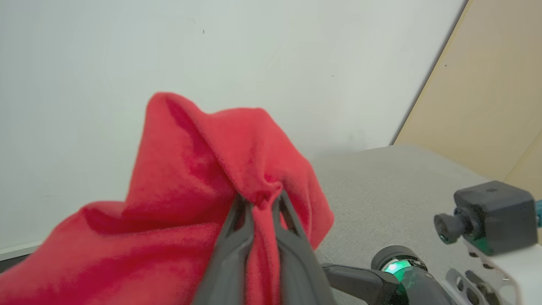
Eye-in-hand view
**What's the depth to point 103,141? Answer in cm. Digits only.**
58.6

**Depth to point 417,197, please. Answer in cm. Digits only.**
72.1

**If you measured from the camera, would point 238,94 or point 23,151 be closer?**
point 23,151

